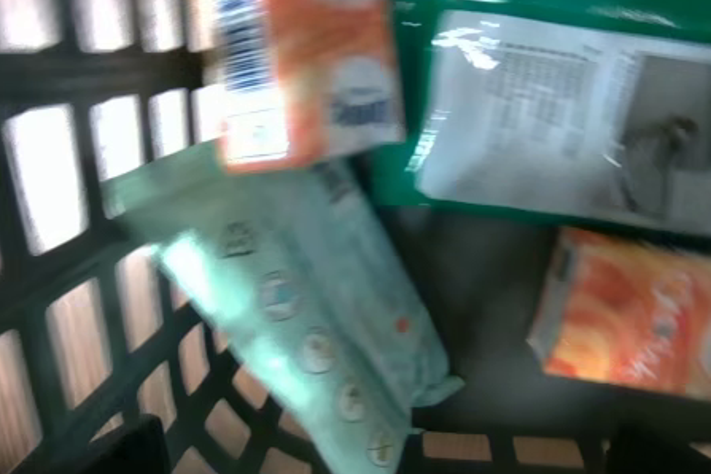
Which way — right or left — should the gripper move to line up with the pale green wipes pack at (269, 240)?
Answer:
left
In the wrist camera's frame, what's the left/right, up/down and forward/back translation from the orange Kleenex tissue pack at (657, 317) to the pale green wipes pack at (269, 240)?
Answer:
left 12.4 centimetres, up 2.4 centimetres, back 3.5 centimetres
